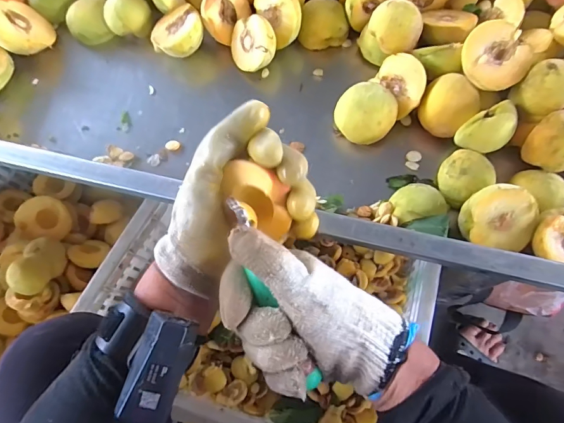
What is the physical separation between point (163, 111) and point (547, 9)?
0.454 meters

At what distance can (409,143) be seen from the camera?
0.425 metres

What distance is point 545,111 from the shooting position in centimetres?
36.5

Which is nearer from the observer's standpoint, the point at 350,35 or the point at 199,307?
the point at 199,307

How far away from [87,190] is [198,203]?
57.1 centimetres

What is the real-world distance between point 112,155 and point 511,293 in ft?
1.881

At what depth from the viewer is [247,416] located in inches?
20.51

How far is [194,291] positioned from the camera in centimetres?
29.7

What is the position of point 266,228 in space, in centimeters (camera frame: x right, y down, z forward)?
(-1.1, 1.3, 28.6)

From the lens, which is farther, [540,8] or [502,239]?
[540,8]

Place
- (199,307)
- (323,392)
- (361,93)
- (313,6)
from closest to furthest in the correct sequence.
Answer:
(199,307)
(361,93)
(313,6)
(323,392)

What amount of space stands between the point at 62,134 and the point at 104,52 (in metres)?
0.124

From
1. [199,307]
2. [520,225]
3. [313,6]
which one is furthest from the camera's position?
[313,6]

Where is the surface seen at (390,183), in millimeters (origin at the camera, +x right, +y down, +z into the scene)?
(116, -29, 412)

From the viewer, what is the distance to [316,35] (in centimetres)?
47.4

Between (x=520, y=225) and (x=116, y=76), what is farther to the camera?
(x=116, y=76)

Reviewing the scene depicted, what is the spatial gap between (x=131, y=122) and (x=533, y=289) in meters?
0.584

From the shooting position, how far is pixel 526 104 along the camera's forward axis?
0.376 m

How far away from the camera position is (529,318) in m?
0.727

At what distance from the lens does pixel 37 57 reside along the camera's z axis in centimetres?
52.1

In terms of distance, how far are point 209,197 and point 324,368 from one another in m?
0.142

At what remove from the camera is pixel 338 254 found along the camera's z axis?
0.637 meters

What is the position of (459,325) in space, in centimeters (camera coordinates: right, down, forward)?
(32.6, 21.0, 70.1)
